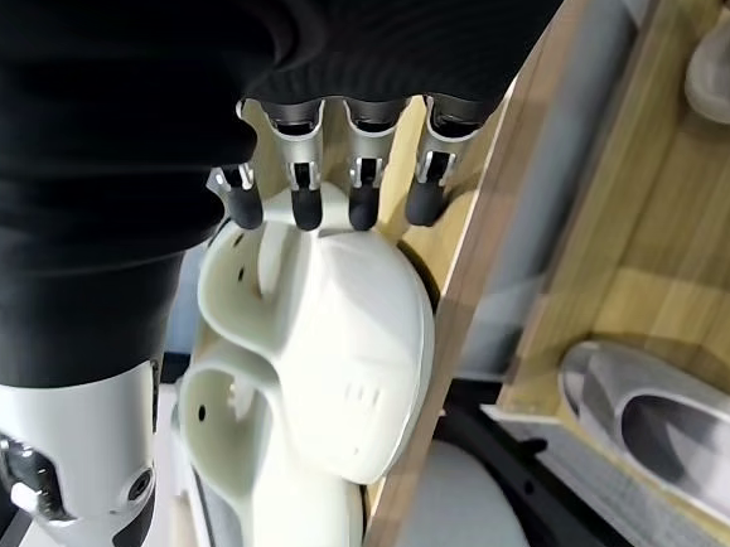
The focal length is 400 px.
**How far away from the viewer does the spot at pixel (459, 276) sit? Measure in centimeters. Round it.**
approx. 16 cm

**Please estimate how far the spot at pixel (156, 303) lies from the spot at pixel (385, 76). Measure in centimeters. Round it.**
approx. 6 cm

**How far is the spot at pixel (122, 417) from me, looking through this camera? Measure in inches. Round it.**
approx. 3 in

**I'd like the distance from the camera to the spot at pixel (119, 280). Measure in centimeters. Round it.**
approx. 6 cm

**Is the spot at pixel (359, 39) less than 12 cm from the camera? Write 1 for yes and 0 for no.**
1

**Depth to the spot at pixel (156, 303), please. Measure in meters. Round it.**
approx. 0.07 m

